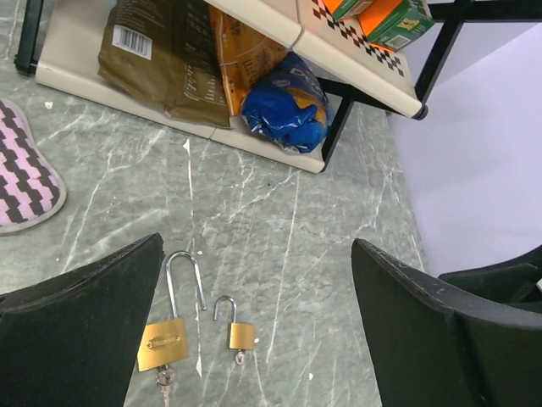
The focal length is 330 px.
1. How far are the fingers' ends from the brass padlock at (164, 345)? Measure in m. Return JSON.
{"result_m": 0.280}
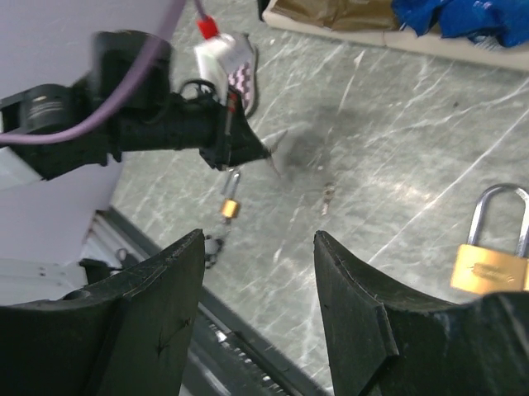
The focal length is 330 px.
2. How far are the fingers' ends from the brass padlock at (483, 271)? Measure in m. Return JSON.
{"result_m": 0.275}
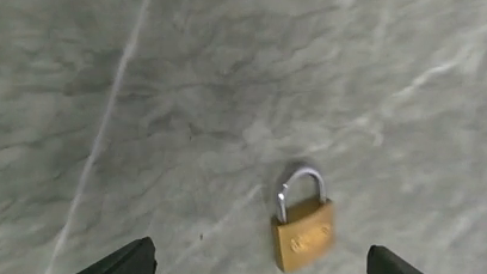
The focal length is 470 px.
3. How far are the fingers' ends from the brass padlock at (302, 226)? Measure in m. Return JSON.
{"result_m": 0.100}
